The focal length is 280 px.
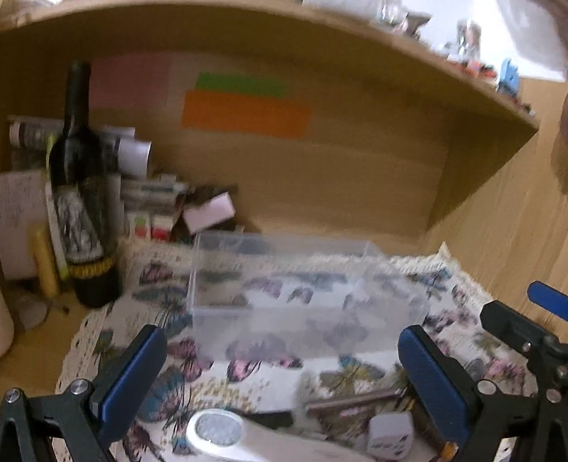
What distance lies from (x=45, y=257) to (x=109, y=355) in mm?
161

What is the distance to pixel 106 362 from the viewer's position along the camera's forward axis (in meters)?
0.212

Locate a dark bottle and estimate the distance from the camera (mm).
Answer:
[81,191], 230 mm

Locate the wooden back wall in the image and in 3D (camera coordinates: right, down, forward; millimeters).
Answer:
[328,181], at (79, -89, 493)

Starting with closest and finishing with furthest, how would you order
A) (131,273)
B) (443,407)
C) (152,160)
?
(443,407), (131,273), (152,160)

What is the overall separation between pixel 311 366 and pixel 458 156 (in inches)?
19.39

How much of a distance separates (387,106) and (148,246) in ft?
1.506

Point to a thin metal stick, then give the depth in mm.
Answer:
[352, 401], 225 mm

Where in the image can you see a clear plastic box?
(287, 290)

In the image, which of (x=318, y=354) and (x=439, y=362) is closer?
(x=439, y=362)

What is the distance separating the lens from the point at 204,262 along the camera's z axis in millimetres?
376

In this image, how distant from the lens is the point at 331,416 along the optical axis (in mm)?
211

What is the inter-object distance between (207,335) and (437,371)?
0.207 metres

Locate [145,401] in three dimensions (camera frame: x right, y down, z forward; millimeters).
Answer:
(-121, 146, 188)

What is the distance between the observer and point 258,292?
377 mm

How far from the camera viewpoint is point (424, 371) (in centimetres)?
8.0

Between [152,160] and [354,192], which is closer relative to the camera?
[152,160]

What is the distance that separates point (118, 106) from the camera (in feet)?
1.179

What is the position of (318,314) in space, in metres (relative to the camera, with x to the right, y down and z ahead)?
(0.031, 0.076, 0.247)

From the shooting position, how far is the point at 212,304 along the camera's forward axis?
334 mm

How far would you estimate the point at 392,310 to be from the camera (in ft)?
0.878

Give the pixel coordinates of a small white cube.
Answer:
(389, 441)
